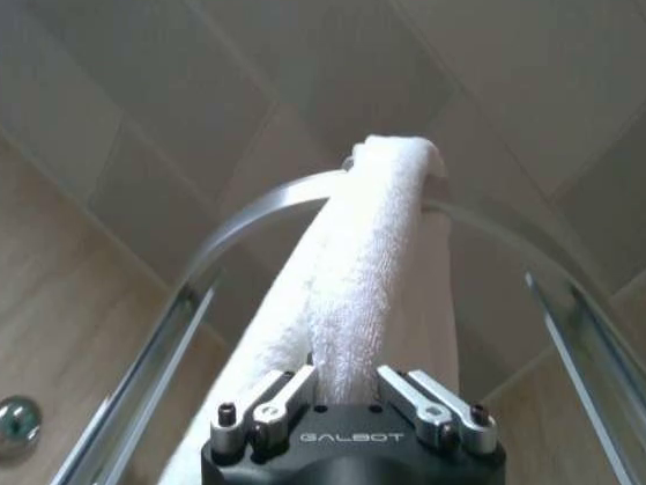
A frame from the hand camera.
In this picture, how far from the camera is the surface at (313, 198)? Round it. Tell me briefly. It's 0.56 metres away.
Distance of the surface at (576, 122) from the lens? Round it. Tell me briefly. 0.83 metres.
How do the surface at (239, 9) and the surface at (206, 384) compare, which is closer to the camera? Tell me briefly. I'd say the surface at (239, 9).
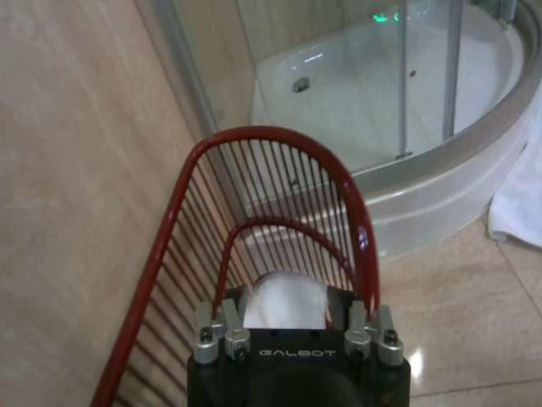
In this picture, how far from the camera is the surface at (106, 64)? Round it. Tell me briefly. It's 0.31 metres away.
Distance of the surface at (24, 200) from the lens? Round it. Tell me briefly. 0.20 metres.
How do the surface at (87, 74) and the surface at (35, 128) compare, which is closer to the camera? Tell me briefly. I'd say the surface at (35, 128).
